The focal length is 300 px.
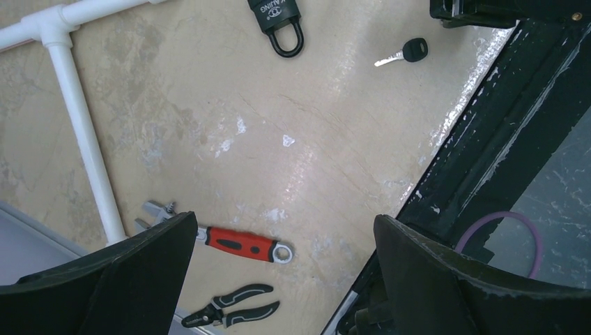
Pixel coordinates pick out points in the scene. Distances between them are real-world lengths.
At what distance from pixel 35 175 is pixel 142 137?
22.3 cm

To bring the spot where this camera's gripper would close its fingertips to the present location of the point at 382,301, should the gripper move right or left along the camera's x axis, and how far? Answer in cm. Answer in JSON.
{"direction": "right", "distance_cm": 10.0}

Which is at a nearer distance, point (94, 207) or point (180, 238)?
point (180, 238)

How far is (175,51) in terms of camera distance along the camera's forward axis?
0.42 meters

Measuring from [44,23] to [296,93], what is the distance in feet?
1.20

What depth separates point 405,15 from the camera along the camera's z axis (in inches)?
14.18

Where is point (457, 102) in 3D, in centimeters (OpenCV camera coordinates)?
(19.4, -8.4, 36.8)

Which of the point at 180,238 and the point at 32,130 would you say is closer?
the point at 180,238

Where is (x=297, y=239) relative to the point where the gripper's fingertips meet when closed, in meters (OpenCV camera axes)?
(0.005, 0.077, 0.290)

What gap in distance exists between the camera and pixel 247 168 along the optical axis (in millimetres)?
432

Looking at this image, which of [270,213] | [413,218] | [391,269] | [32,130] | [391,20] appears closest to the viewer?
[391,269]

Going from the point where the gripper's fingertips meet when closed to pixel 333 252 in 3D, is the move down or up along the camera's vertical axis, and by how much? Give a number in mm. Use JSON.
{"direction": "down", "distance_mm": 95}

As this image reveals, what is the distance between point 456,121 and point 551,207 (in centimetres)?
15.5

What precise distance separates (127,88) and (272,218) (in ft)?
0.94

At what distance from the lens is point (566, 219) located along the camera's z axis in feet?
1.19

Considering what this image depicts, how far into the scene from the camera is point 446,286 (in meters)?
0.08

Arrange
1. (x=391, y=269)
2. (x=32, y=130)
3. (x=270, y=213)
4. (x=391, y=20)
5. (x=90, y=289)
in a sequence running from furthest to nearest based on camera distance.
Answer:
(x=32, y=130)
(x=270, y=213)
(x=391, y=20)
(x=391, y=269)
(x=90, y=289)

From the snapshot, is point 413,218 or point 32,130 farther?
point 32,130

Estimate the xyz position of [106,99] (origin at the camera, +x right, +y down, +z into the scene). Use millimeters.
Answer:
(-294, -107, 451)

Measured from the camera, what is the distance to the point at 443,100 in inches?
14.58

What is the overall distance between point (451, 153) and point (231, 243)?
0.33 meters

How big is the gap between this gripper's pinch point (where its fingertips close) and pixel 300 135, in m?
0.27

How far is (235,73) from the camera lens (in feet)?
1.34

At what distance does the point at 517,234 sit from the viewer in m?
0.38

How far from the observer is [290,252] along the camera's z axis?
0.43 m

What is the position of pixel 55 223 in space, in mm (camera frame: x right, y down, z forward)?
(-424, 93, 513)

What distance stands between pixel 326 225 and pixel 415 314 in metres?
0.33
